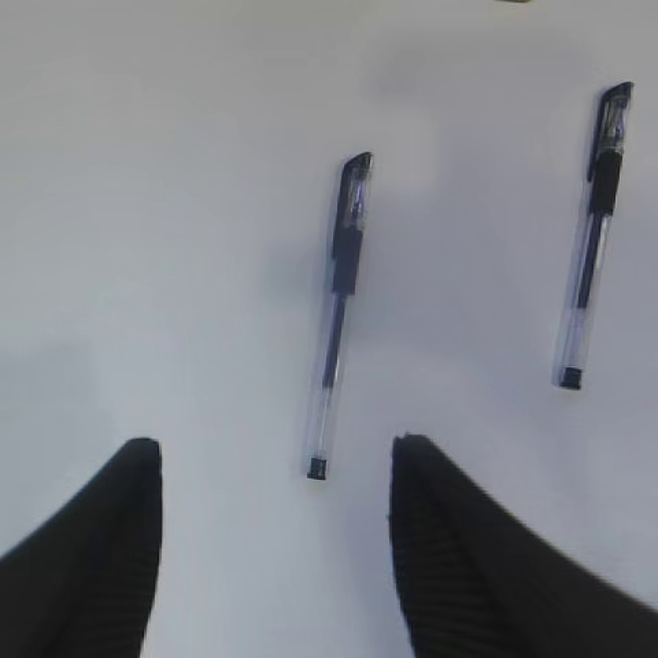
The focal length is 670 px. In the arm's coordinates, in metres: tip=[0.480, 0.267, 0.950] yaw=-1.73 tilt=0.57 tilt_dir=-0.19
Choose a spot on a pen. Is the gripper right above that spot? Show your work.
Pen: at (606, 161)
Going straight down, the gripper lands at: (263, 461)
Offset right in the image ≈ 0.160 m
Offset up in the image ≈ 0.138 m
Image right, in the arm's axes = (cos(yaw), sin(yaw)) = (cos(-1.73), sin(-1.73)) = (-0.159, -0.987)
Image up, in the arm's axes = (-sin(yaw), cos(yaw)) = (0.987, -0.159)
Move = offset right × image right + offset up × image up = 0.160 × (-0.159, -0.987) + 0.138 × (0.987, -0.159) = (0.111, -0.180) m
Target = tip + move = (0.480, 0.267) + (0.111, -0.180) = (0.591, 0.087) m
Distance to move = √(0.111² + (-0.180)²) = 0.211 m
Lined up (within 0.02 m)? 0.211 ≥ 0.02, so no
